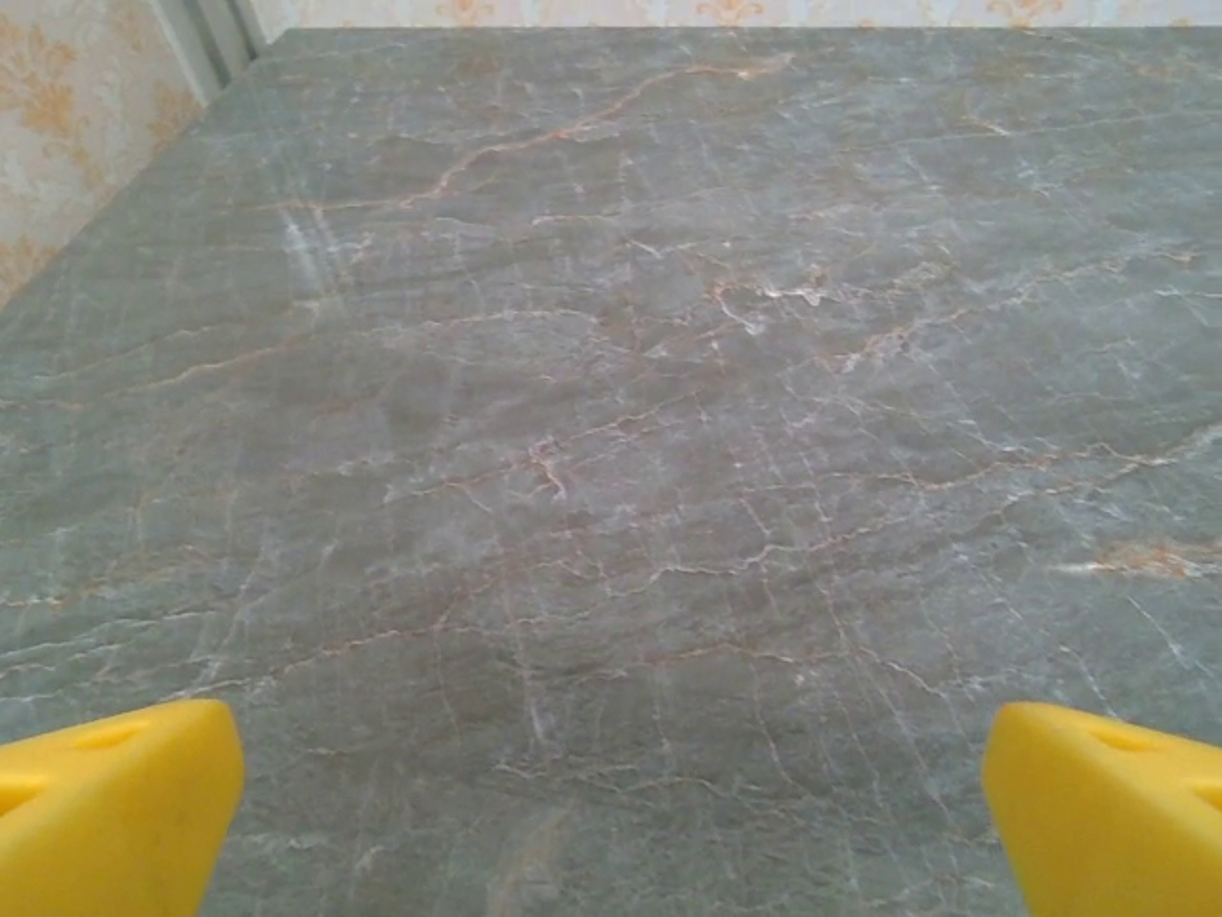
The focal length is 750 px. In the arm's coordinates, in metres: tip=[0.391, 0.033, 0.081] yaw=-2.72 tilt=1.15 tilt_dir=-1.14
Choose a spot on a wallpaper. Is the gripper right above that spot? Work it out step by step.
Wallpaper: at (96, 94)
Going straight down, the gripper lands at: (627, 869)
Gap right in the image ~ -0.250 m
Gap up in the image ~ 0.336 m
Image right, in the arm's axes = (cos(yaw), sin(yaw)) = (cos(-2.72), sin(-2.72)) = (-0.912, -0.409)
Image up, in the arm's axes = (-sin(yaw), cos(yaw)) = (0.409, -0.912)
Move = gap right * image right + gap up * image up = -0.250 * (-0.912, -0.409) + 0.336 * (0.409, -0.912) = (0.365, -0.204) m
New position = tip + move = (0.391, 0.033) + (0.365, -0.204) = (0.756, -0.171) m
Distance to move = sqrt(0.365**2 + (-0.204)**2) = 0.418 m
Lined up (within 0.02 m)? 0.418 >= 0.02, so no
